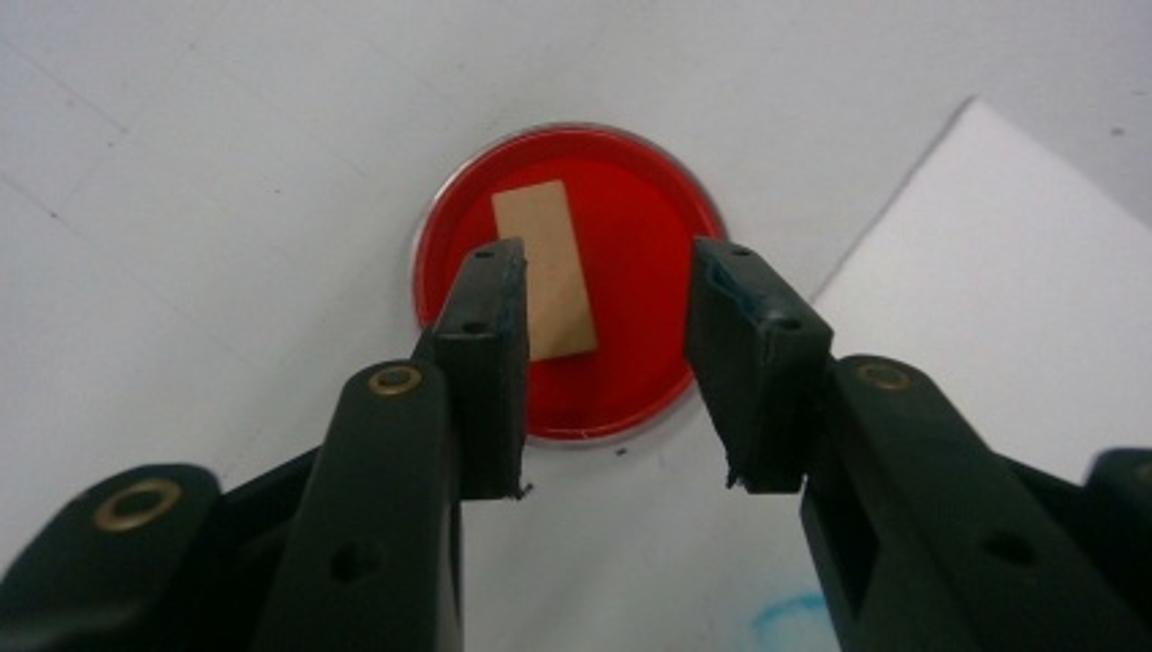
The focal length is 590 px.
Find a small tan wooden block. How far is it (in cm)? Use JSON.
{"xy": [544, 267], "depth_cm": 13.2}
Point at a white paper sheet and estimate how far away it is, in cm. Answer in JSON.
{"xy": [1003, 297], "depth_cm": 15.3}
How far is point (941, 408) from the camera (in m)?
0.068
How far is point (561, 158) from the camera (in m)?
0.145
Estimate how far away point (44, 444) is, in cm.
15.8
